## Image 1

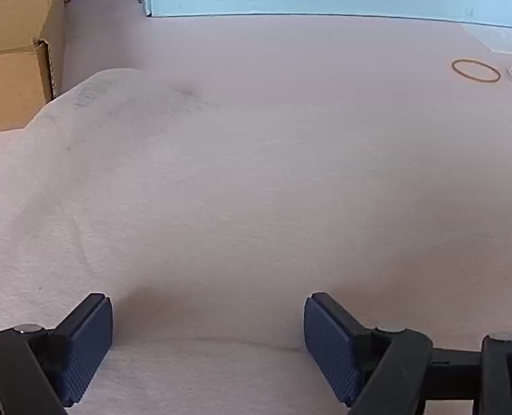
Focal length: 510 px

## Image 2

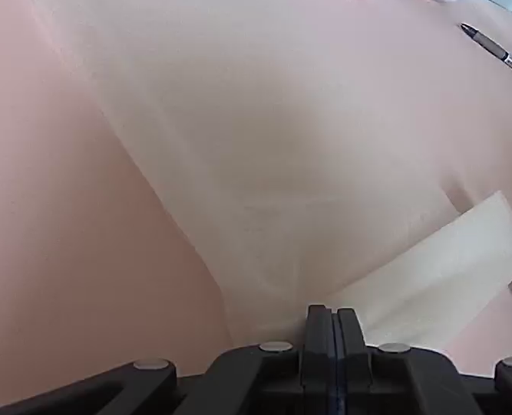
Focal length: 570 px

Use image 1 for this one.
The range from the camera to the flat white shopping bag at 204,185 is 24 centimeters.
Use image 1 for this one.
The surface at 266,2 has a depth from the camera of 46 centimeters.
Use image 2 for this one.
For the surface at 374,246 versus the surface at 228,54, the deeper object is the surface at 228,54.
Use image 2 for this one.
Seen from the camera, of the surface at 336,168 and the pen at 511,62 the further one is the pen at 511,62.
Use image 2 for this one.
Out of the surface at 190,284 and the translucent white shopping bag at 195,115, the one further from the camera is the translucent white shopping bag at 195,115.
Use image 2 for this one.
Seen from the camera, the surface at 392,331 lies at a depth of 18 centimeters.
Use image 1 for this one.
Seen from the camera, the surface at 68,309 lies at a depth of 17 centimeters.
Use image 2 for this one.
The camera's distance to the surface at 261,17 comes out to 30 centimeters.
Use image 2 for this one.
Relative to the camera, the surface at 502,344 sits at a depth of 22 centimeters.
